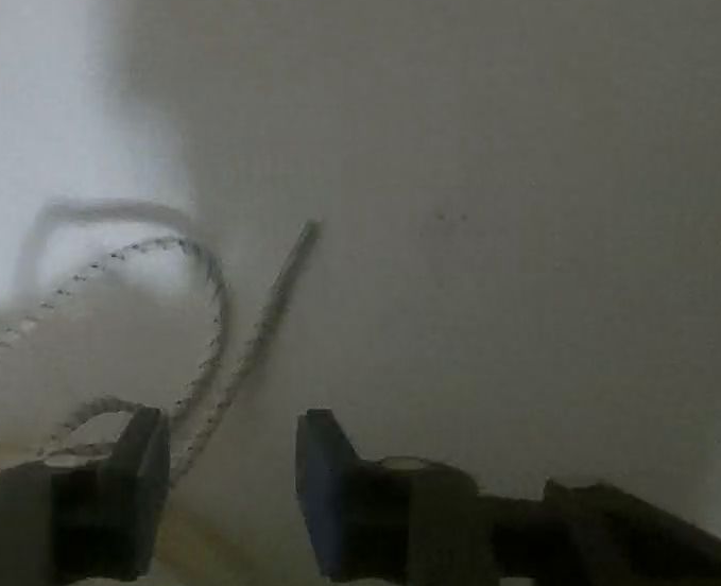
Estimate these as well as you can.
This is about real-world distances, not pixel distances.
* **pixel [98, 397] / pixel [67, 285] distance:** 36mm.
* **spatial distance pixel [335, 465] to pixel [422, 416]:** 98mm.
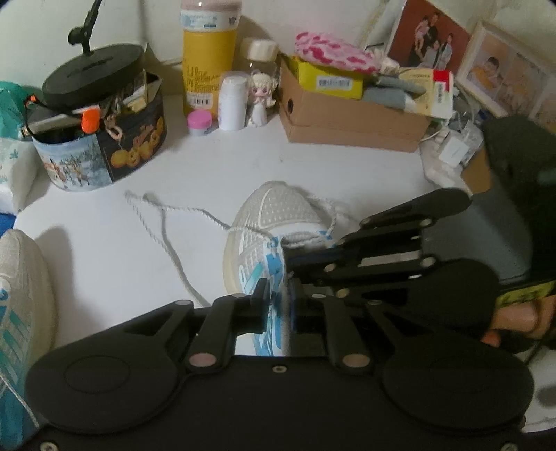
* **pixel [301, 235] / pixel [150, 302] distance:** 164mm.
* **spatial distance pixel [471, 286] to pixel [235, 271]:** 190mm.
